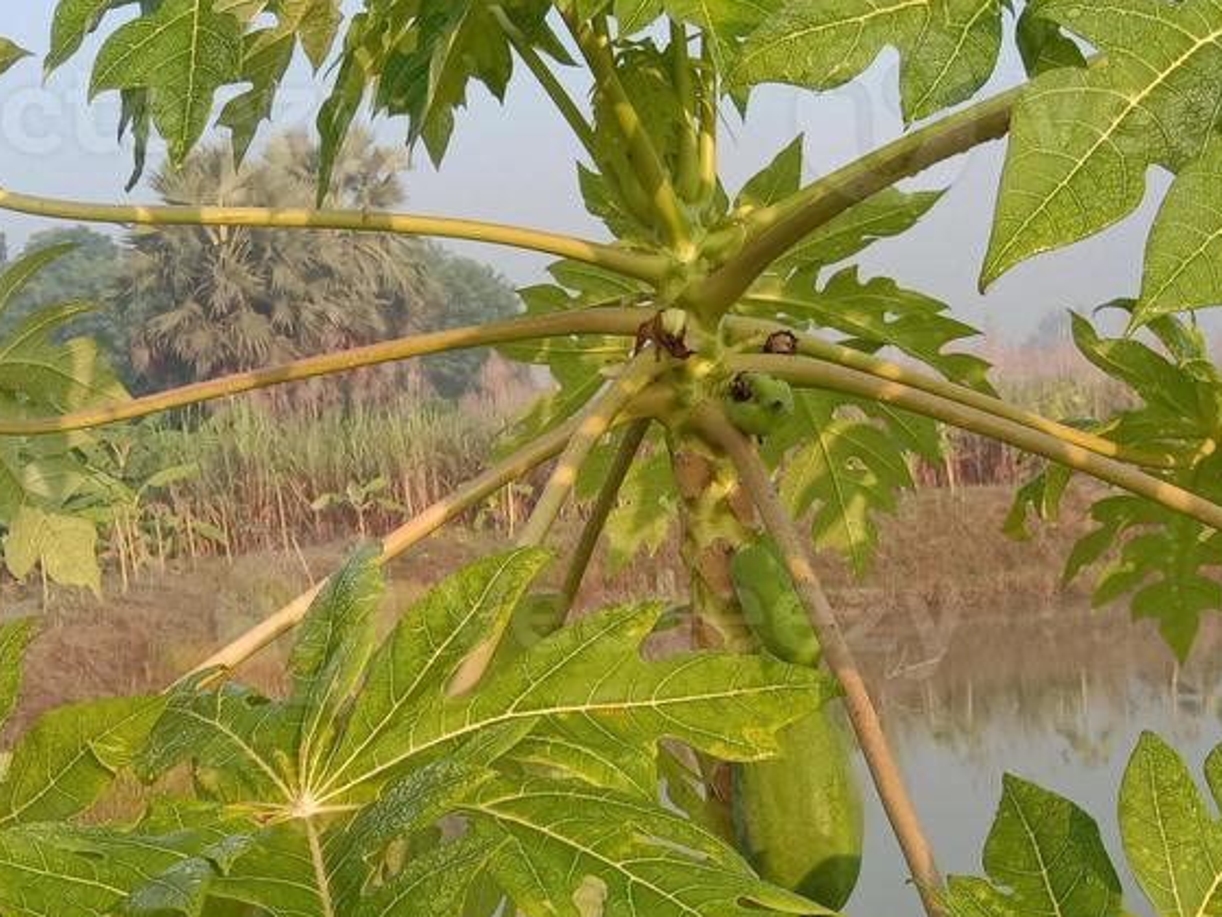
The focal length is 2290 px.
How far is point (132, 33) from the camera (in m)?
1.172
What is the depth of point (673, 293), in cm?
156.0
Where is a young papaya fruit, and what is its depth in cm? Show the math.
Location: (804, 813)
Edge pixels: (799, 721), (806, 898)
Size in pixels = sqrt((806 - 799)^2 + (898 - 721)^2) = 177 px
Real size ≈ 11.9 cm
Distance = focal length * real size / size in pixels = 2290 * 11.9 / 177 = 154.0 cm
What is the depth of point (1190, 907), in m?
1.107
